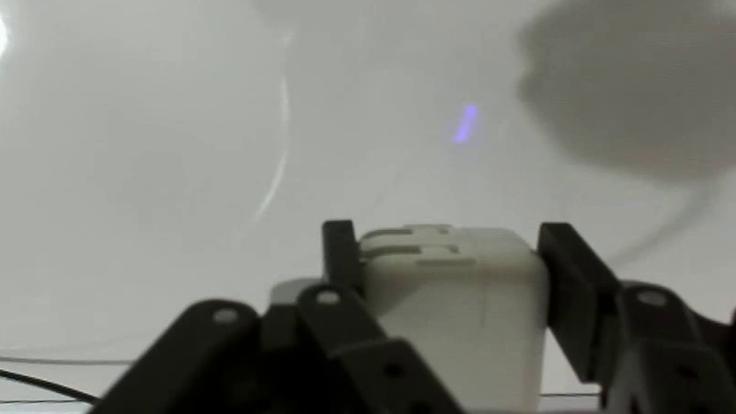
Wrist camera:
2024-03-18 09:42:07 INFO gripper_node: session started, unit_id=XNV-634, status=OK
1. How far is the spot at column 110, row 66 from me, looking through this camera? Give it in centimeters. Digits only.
19.0
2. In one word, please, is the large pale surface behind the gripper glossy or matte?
Glossy
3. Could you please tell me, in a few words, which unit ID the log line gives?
The unit ID is XNV-634.
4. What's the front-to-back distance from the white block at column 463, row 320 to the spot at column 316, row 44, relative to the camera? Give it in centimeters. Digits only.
2.8
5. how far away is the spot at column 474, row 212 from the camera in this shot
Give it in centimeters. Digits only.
21.6
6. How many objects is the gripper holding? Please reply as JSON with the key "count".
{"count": 1}
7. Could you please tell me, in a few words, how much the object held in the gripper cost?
The photo can't show its price.
